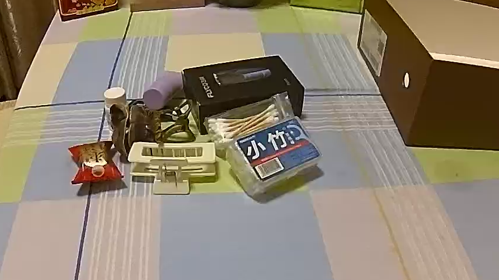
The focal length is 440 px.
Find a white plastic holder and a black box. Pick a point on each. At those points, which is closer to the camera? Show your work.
White plastic holder: at (171, 162), depth ≈ 41.6 cm
Black box: at (242, 83), depth ≈ 48.4 cm
Comparison: 41.6 < 48.4
Closer to the camera: white plastic holder
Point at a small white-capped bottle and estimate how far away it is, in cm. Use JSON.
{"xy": [115, 99], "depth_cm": 47.2}
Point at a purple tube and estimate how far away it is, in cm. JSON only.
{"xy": [163, 90], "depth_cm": 48.9}
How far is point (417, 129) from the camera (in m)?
0.449
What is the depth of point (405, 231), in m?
0.384
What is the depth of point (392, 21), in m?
0.472
